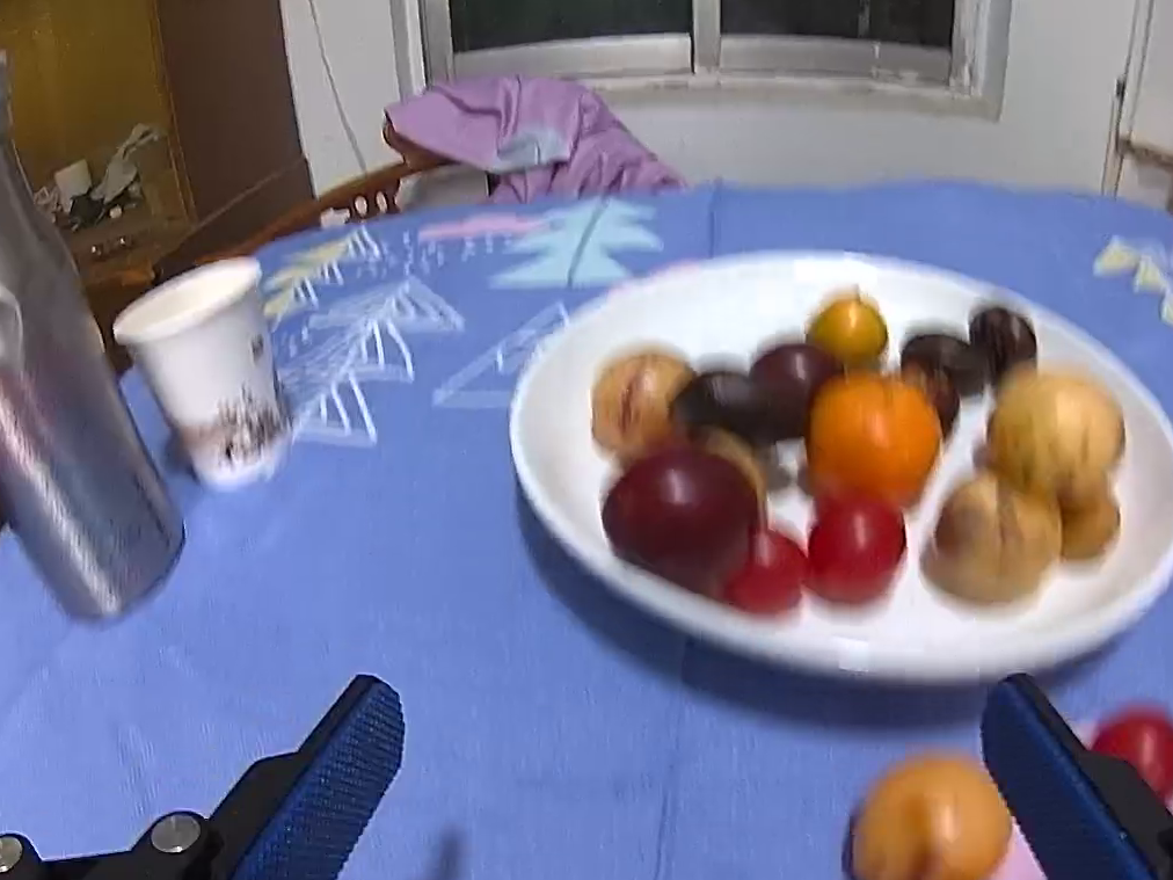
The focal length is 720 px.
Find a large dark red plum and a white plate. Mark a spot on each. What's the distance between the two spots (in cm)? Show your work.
Large dark red plum: at (679, 511), depth: about 17.6 cm
White plate: at (1108, 616), depth: about 17.0 cm
Difference in the image plane: about 12.1 cm
Depth difference = 17.6 - 17.0 = 0.6 cm
Distance = sqrt(difference in the image plane^2 + depth difference^2) = sqrt(12.1^2 + 0.6^2) = 12.1 cm
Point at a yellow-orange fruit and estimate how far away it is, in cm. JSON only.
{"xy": [929, 836], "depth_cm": 13.9}
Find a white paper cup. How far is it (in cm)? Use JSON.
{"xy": [210, 372], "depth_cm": 24.3}
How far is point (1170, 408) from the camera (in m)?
0.317
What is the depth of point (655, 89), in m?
1.208
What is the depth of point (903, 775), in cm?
15.4
